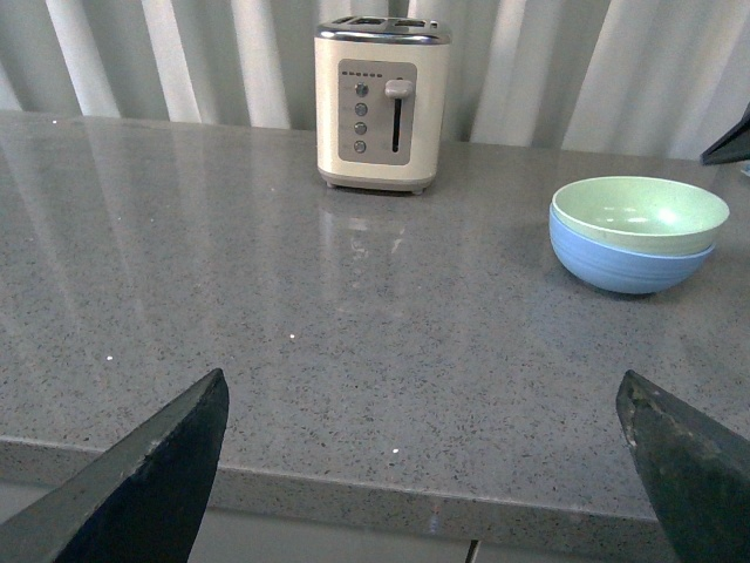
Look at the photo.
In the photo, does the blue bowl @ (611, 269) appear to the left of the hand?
Nope

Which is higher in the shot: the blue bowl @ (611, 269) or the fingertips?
In the shot, the blue bowl @ (611, 269) appears higher than the fingertips.

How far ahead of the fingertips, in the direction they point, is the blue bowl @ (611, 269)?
Around 0.250 m forward.

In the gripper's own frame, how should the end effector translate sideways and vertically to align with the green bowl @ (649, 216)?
Shift 0.252 m right and 0.091 m down.

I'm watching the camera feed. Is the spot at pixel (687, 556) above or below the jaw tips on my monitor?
The spot at pixel (687, 556) appears below the jaw tips in the image.

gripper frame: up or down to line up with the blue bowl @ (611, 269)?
Move down.

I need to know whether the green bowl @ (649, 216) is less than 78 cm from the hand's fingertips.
Yep

